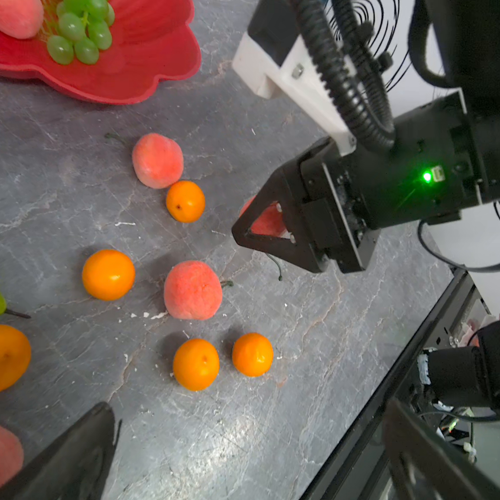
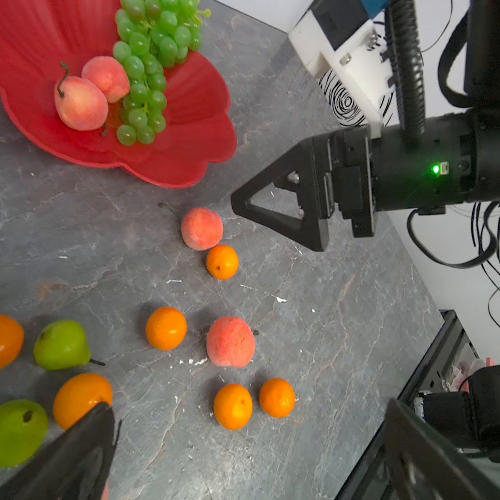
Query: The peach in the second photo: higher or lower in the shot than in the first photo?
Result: Lower.
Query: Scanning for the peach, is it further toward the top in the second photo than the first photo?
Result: No.
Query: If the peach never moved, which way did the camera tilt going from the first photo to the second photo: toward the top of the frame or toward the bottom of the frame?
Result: Toward the top of the frame.
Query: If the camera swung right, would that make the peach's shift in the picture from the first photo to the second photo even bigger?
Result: No.
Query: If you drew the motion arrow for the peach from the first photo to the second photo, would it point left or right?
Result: Right.
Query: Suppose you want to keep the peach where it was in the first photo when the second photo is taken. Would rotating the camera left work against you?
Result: Yes.
